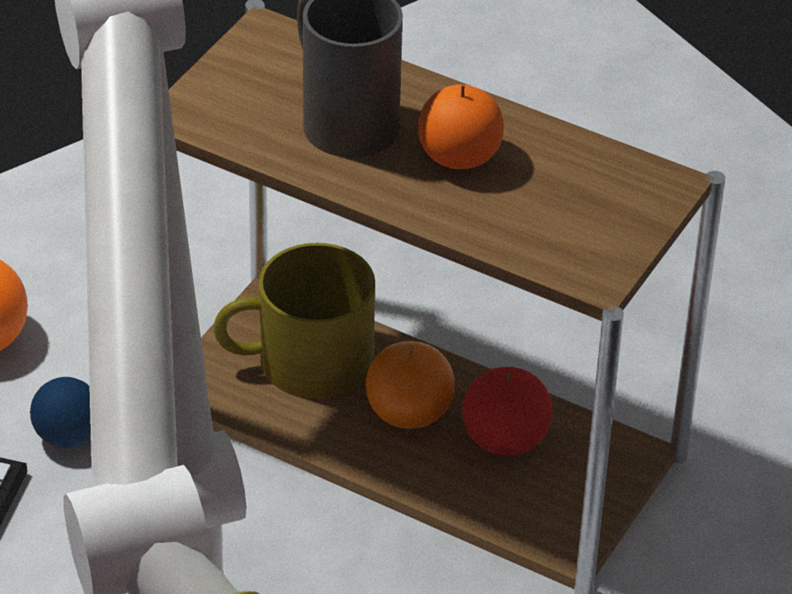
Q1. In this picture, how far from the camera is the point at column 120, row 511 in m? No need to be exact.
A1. 1.5 m.

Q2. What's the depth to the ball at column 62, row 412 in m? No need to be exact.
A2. 2.1 m.

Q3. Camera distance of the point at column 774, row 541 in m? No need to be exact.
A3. 2.1 m.

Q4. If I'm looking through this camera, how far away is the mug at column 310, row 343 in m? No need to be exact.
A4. 2.1 m.

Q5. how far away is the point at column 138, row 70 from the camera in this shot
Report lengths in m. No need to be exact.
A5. 1.7 m.

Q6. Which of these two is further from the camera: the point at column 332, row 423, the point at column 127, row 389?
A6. The point at column 332, row 423.

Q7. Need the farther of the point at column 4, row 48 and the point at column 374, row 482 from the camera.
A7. The point at column 4, row 48.

